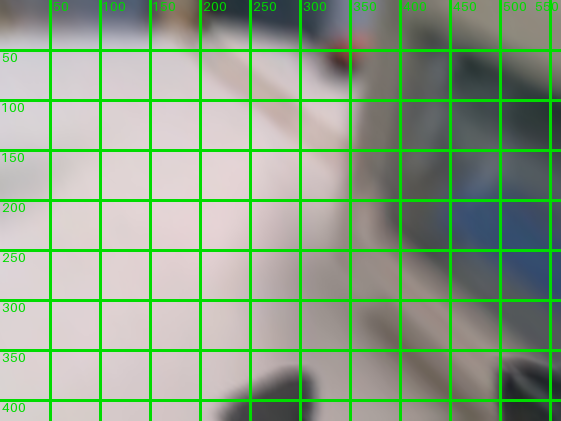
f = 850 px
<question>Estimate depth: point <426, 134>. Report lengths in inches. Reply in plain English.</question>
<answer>Looking through the camera, point <426, 134> is about 13.7in away.</answer>
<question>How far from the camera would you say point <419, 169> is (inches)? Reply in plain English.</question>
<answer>Point <419, 169> appears at a camera distance of 13.8in.</answer>
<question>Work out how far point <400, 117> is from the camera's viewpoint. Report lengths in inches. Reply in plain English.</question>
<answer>Point <400, 117> appears at a camera distance of 13.4in.</answer>
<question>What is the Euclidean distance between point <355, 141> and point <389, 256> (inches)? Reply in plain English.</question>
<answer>The Euclidean distance from point <355, 141> to point <389, 256> measures 1.9in.</answer>
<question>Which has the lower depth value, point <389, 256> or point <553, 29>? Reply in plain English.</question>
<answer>The nearer to the camera, of point <389, 256> and point <553, 29>, is point <553, 29>.</answer>
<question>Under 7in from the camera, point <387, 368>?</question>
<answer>No.</answer>
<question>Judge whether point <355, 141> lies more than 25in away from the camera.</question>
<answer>No.</answer>
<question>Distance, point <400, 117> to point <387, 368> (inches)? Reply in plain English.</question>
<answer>The vector from point <400, 117> to point <387, 368> has a length of 4.0in.</answer>
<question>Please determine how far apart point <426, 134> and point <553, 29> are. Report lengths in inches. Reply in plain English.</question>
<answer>The 3D distance between point <426, 134> and point <553, 29> comes to 5.3in.</answer>
